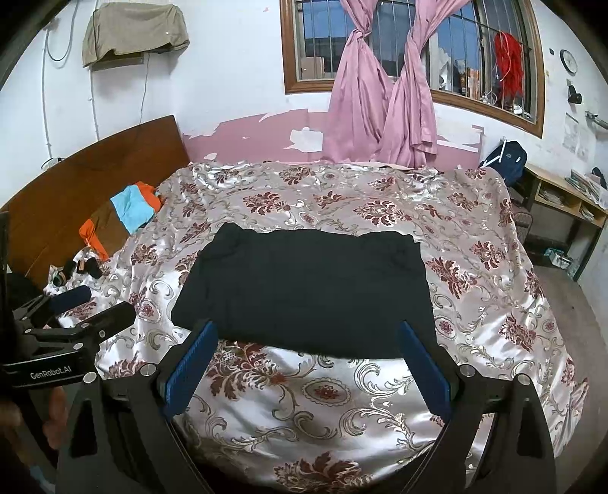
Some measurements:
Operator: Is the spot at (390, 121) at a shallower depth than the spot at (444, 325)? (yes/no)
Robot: No
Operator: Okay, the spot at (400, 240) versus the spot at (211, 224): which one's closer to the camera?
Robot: The spot at (400, 240)
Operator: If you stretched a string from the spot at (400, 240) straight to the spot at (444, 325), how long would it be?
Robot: 23 centimetres
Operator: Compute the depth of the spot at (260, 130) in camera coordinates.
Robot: 137 centimetres
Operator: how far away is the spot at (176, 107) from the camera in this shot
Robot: 131 centimetres
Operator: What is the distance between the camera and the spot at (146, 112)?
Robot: 106 centimetres
